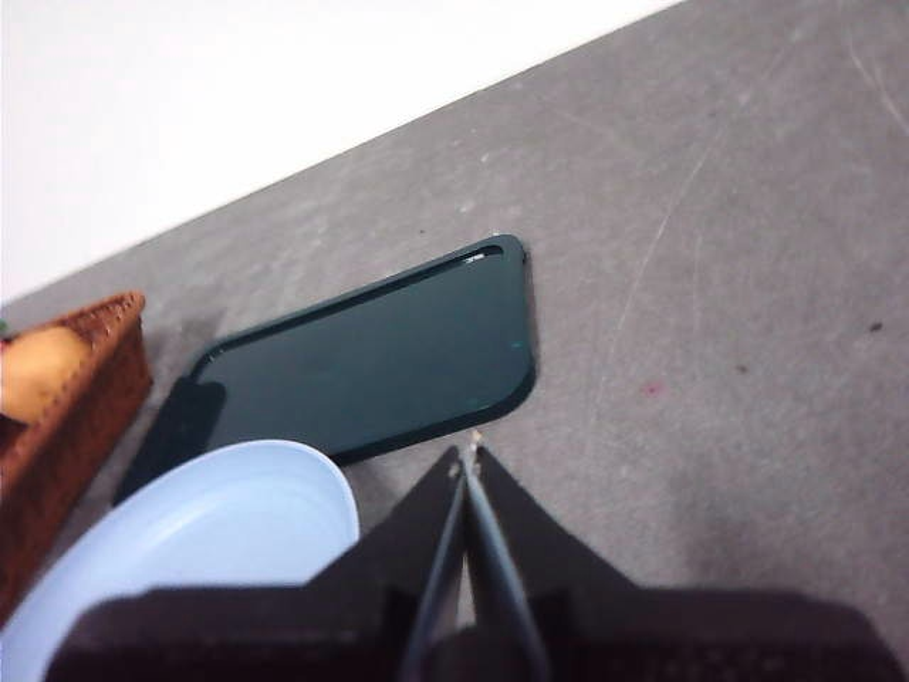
<question>Is the dark tray at 377,357 currently left of the gripper?
[1] Yes
[2] No</question>
<answer>1</answer>
<question>To reach the dark tray at 377,357, which way would the blue plate at 186,546 need to slide across the image, right or left?
[1] right
[2] left</question>
<answer>1</answer>
<question>After the gripper moves 30 cm in its pointing direction, are the fingertips beyond the point level with the dark tray at 377,357?
[1] No
[2] Yes</question>
<answer>2</answer>
<question>To bring the blue plate at 186,546 over to the dark tray at 377,357, does the robot need to move it down or up in the image?
[1] down
[2] up</question>
<answer>2</answer>
